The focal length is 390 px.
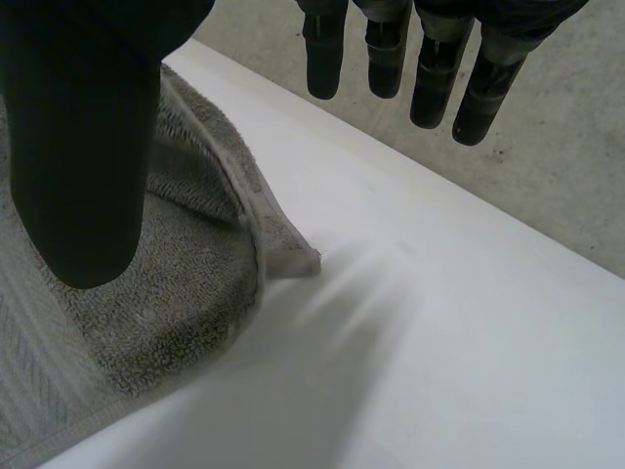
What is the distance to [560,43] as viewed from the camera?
53.1 cm

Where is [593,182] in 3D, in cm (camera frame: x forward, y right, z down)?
(55.4, 41.3, -7.1)

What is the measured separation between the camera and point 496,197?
0.624 metres

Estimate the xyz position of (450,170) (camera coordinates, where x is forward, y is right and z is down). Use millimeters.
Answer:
(649, 239, -103)

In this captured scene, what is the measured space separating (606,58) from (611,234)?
247mm

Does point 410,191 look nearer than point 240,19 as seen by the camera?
Yes

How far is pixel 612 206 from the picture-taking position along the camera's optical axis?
550mm

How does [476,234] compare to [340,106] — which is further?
[340,106]

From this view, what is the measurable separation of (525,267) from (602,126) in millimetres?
236

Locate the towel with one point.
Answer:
(167, 283)

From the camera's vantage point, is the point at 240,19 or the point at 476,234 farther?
the point at 240,19

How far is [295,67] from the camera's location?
0.742 m

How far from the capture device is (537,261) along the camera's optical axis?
0.514 metres

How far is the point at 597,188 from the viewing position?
1.816 ft

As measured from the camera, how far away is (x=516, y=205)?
61.3 cm

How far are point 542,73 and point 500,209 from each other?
0.208 metres

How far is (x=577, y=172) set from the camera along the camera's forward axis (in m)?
0.560

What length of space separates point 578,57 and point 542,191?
0.191m
